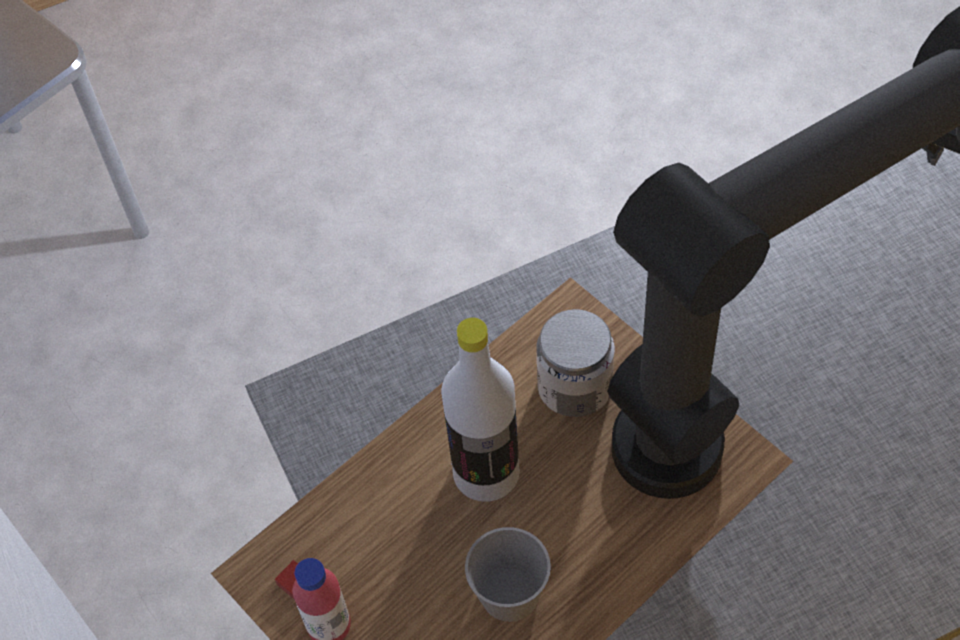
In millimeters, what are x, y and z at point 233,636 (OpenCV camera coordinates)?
(-376, 483, 2257)

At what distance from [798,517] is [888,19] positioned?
1540 mm

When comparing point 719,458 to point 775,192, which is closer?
point 775,192

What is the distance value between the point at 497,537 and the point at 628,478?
17.9cm

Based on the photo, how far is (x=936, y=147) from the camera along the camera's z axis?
1736 millimetres

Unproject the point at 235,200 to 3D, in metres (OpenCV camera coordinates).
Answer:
(-0.449, -0.219, 2.715)

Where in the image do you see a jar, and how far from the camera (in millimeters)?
[574,363], 1639 millimeters

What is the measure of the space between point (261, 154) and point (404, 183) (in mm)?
283

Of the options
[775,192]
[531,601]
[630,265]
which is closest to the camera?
[775,192]

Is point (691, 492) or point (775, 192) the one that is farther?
point (691, 492)

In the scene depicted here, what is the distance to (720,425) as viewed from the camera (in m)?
1.59

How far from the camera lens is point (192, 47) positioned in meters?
2.93

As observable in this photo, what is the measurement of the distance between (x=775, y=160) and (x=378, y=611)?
25.47 inches

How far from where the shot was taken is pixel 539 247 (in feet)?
8.61

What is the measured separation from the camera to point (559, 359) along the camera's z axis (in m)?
1.64

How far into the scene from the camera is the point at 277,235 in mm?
2667

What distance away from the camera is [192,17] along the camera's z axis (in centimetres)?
297.4

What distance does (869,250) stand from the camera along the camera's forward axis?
1831 millimetres

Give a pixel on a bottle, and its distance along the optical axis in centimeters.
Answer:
(320,601), 149.8 centimeters
